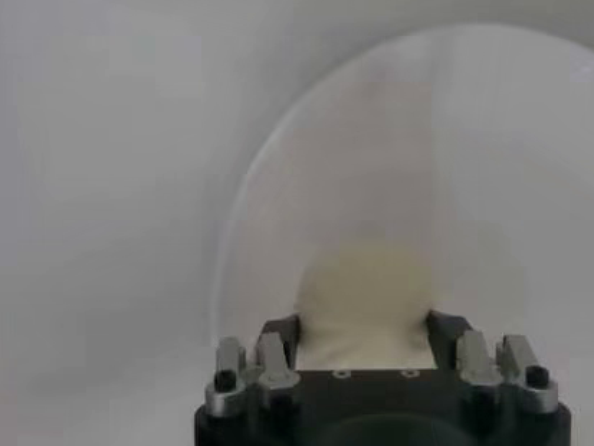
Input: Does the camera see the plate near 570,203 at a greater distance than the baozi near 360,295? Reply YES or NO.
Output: YES
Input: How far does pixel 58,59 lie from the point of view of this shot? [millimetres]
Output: 267mm
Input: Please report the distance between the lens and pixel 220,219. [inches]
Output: 10.6in
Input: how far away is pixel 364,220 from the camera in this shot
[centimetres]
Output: 26.7cm
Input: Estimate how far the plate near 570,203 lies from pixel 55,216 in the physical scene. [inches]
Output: 11.6in
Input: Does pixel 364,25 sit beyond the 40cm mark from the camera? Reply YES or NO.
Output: NO
